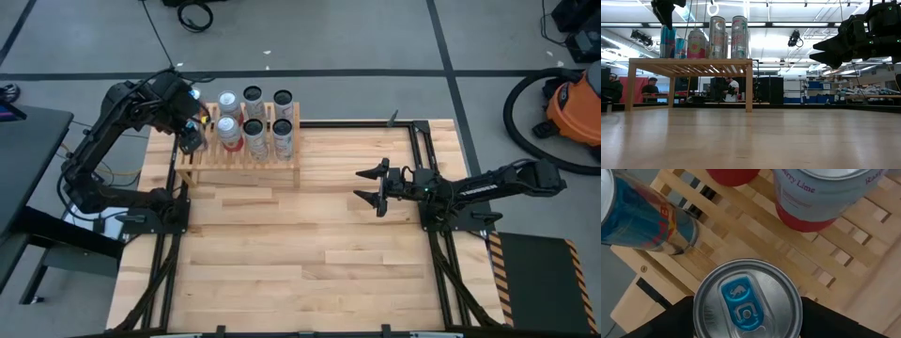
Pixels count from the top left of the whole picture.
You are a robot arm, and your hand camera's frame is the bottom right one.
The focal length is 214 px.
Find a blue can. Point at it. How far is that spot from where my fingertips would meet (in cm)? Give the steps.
Where the fingertips would meet: pixel (751, 309), depth ~ 11.0 cm
Blue can: pixel (618, 208), depth ~ 12.3 cm
Forward = object depth - fingertip depth = 12.3 - 11.0 = 1.3 cm
Right of the fingertips ~ -7.6 cm
Down from the fingertips ~ -5.6 cm
Straight-line distance = sqrt(forward**2 + right**2 + down**2) = sqrt(1.3**2 + (-7.6)**2 + (-5.6)**2) = 9.5 cm
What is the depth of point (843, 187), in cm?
11.0
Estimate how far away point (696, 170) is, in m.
0.248
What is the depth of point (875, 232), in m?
0.208
